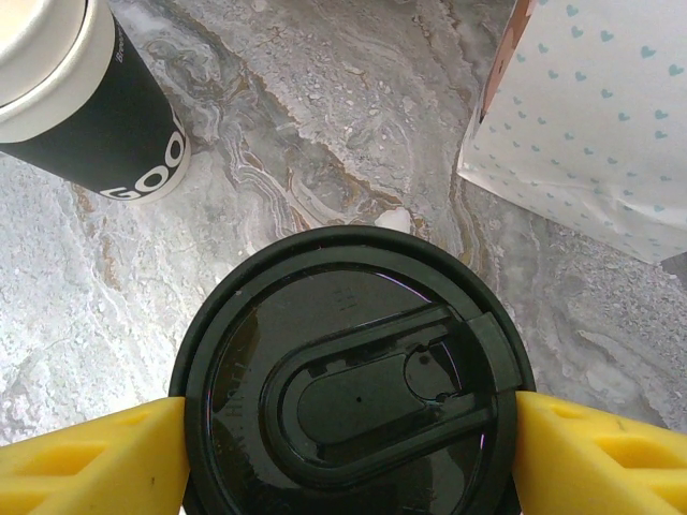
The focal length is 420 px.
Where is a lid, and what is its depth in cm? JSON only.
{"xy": [351, 369], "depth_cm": 9.3}
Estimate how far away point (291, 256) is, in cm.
10.3
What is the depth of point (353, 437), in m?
0.089
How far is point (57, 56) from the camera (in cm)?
14.1
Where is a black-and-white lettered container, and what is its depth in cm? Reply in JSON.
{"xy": [87, 115], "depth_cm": 16.5}
